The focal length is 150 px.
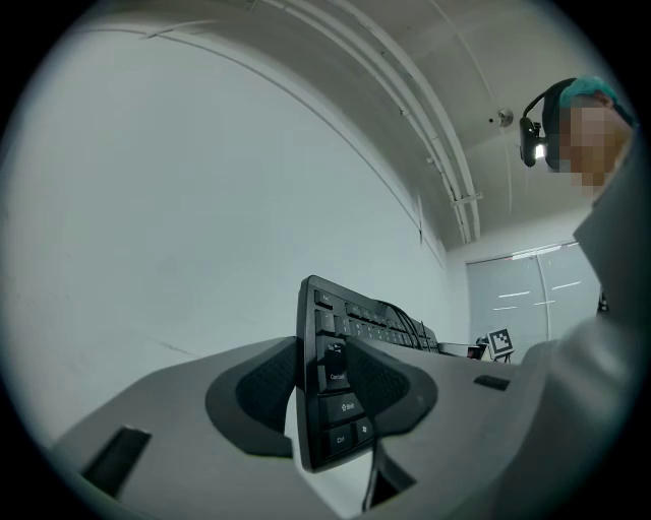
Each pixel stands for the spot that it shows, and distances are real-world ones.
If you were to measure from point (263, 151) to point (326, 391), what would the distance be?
2.009 ft

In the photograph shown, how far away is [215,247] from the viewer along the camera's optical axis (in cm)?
31.6

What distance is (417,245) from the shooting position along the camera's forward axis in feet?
3.906

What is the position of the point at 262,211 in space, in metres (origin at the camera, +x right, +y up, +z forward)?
(-0.180, 0.135, 0.408)

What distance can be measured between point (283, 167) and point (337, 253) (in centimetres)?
36.5

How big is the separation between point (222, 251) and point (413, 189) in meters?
1.943

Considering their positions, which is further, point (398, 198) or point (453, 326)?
point (453, 326)

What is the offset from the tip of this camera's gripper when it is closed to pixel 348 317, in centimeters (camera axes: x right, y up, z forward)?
(1.1, 0.3, 1.6)

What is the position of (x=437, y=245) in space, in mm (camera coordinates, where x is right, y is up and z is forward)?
(1519, 190, 1815)

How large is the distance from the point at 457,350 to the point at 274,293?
48.0 centimetres

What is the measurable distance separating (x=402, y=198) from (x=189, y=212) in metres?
1.354

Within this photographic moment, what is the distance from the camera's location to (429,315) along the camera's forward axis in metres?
1.155

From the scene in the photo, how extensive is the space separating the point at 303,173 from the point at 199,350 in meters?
0.629

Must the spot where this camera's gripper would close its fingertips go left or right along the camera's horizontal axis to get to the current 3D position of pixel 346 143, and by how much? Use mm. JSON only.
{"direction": "right", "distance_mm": 112}

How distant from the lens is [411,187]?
59.86 inches

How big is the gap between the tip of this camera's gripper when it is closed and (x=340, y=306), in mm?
22

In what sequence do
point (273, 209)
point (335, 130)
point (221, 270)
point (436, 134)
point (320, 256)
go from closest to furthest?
point (221, 270), point (273, 209), point (320, 256), point (335, 130), point (436, 134)

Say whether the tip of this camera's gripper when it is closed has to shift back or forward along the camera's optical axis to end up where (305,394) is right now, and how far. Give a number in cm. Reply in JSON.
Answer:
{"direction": "back", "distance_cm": 2.6}

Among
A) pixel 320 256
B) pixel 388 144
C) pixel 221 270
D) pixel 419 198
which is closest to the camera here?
pixel 221 270

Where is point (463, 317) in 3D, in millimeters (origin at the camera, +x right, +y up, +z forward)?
(1934, -825, 1658)

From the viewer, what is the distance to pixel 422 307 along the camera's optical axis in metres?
1.052

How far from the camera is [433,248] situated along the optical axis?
1.604m

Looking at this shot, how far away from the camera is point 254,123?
16.69 inches

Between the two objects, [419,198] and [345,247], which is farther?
[419,198]

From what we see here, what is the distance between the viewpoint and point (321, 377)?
0.094 metres

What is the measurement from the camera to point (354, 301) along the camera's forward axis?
137 millimetres

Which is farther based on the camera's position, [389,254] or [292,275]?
[389,254]
